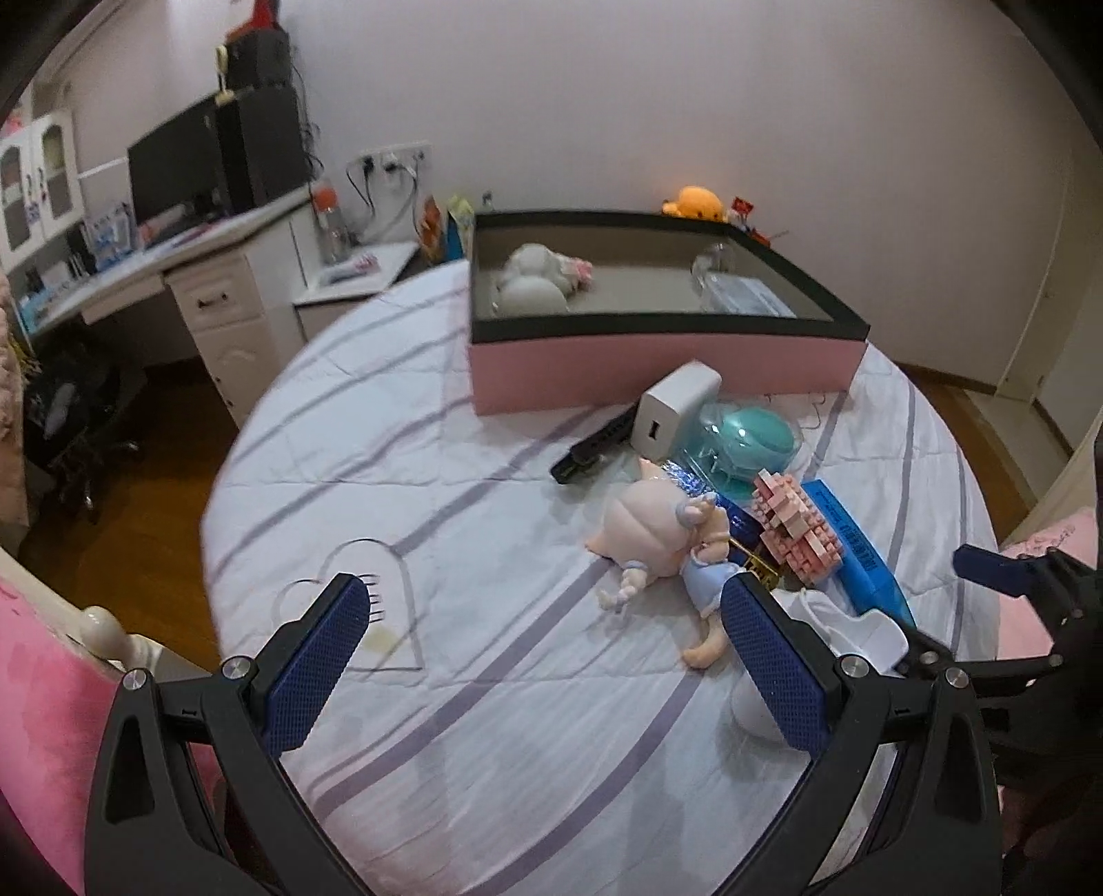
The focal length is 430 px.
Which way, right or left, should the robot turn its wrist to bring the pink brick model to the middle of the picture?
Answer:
Right
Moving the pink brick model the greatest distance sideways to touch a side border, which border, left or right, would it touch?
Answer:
Left
